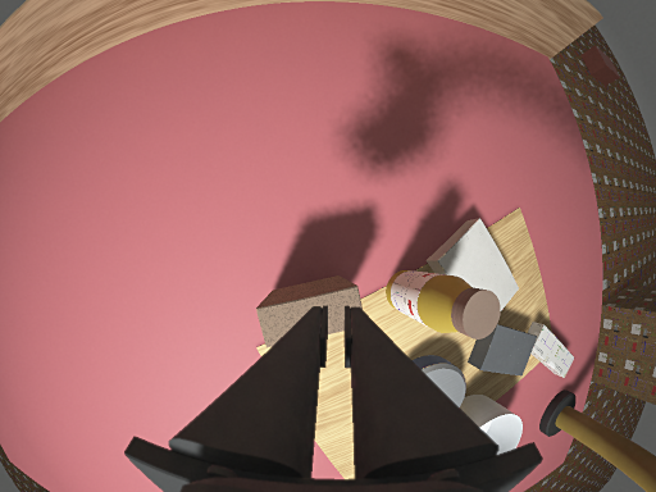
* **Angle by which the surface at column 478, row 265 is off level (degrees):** 0°
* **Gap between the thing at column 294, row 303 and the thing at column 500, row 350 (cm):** 17.0 centimeters
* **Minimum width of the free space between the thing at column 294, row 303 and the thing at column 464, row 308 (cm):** 4.3 centimeters
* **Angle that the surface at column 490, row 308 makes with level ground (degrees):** 0°
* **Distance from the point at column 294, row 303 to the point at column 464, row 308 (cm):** 10.1 centimeters
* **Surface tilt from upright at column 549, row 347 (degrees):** 90°
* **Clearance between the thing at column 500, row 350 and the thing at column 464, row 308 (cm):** 9.2 centimeters
